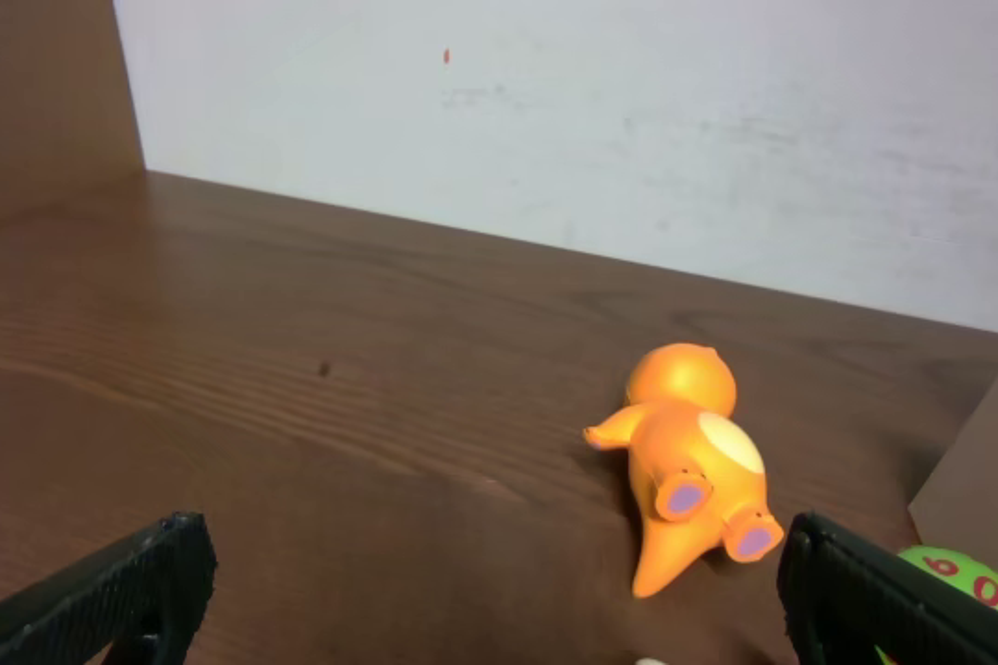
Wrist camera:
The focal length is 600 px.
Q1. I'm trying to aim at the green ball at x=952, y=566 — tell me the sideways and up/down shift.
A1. Adjust 189 mm to the right and 118 mm down.

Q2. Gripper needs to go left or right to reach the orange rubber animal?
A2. Should be right.

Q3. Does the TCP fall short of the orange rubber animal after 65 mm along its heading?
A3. yep

